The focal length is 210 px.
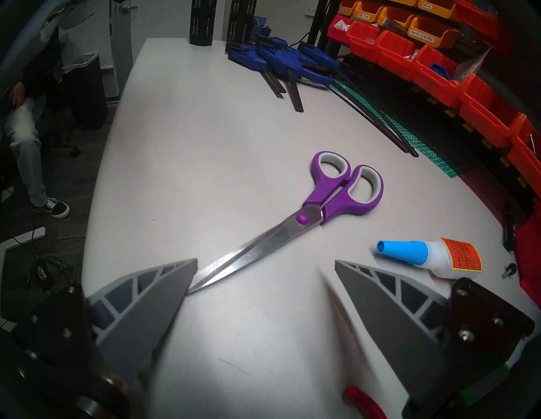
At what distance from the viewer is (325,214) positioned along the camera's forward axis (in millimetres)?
158

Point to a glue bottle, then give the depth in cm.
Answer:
(433,256), 13.8 cm

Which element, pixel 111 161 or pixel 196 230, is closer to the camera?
pixel 196 230

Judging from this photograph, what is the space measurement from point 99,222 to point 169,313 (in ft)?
0.293

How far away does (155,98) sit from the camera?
25.3 cm

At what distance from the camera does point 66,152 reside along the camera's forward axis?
1.297 meters

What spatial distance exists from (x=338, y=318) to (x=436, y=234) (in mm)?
149

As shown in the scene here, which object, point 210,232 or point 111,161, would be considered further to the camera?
point 111,161

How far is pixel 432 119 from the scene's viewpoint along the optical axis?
498 millimetres

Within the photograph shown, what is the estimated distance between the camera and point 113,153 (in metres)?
0.171

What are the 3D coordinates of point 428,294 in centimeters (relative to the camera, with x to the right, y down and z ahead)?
(5.5, 3.0, 6.1)

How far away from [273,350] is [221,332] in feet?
0.094

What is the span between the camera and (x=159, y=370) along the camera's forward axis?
82mm

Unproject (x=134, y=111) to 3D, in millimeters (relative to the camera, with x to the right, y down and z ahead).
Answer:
(-159, -116, 224)

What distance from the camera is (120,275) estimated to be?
0.350ft

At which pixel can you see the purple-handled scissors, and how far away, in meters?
(307, 216), 0.153 meters

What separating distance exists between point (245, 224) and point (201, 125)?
5.63 inches

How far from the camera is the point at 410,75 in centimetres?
31.9

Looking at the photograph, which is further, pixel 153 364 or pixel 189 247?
pixel 189 247
